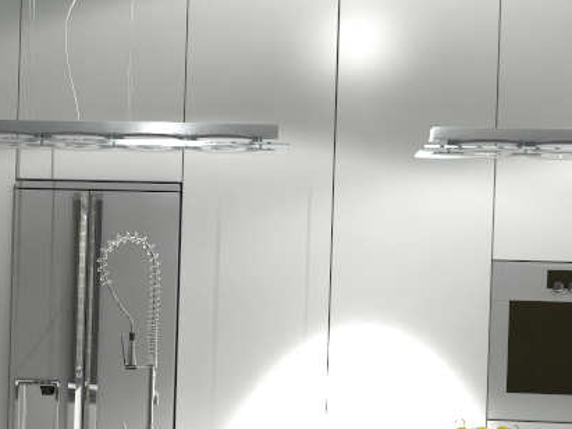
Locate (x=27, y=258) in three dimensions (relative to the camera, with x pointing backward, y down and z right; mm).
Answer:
(-5479, 195, -1164)

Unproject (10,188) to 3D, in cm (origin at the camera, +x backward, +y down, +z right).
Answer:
(-554, -12, -125)

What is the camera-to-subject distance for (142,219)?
549 centimetres

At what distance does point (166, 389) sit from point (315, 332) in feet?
2.33

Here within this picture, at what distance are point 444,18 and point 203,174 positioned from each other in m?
1.26

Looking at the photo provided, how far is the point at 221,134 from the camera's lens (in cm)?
424

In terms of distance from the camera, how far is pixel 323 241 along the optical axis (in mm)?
5531

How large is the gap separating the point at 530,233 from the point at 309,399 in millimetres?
1207

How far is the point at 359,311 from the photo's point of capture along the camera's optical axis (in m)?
5.51

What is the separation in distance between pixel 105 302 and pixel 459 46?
1929 mm

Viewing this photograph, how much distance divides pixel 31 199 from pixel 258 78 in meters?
1.15

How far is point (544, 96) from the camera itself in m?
5.58

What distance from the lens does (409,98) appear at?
220 inches

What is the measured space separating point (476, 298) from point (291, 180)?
965mm

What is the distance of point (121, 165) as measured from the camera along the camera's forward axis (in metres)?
5.55

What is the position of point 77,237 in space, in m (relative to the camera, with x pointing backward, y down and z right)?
(-5.46, 0.10, -0.93)

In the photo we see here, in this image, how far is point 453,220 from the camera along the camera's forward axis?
5.54m

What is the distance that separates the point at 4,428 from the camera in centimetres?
547
